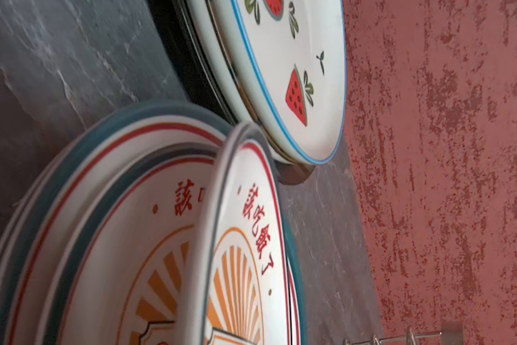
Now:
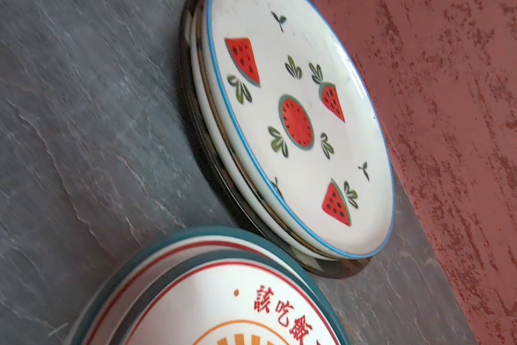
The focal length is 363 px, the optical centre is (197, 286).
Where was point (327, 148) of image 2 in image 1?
[293, 23]
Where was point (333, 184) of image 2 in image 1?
[295, 71]
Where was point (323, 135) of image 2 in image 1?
[291, 5]
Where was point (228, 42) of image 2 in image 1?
out of view
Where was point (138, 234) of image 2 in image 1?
[76, 99]
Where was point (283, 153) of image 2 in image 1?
[255, 17]
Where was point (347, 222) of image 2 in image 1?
[304, 121]
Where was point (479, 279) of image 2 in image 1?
[380, 193]
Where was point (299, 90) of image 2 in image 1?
out of view
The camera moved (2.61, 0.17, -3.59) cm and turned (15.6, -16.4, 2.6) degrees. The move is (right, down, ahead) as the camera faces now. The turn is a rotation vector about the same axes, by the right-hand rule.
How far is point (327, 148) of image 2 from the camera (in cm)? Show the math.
Same point in image 1: (293, 23)
Lens distortion: small, but non-square pixels can throw off triangulation
Estimated depth ≈ 28.2 cm
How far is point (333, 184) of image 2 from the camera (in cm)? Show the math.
Same point in image 1: (295, 71)
Lens distortion: small, but non-square pixels can throw off triangulation
Estimated depth ≈ 27.3 cm
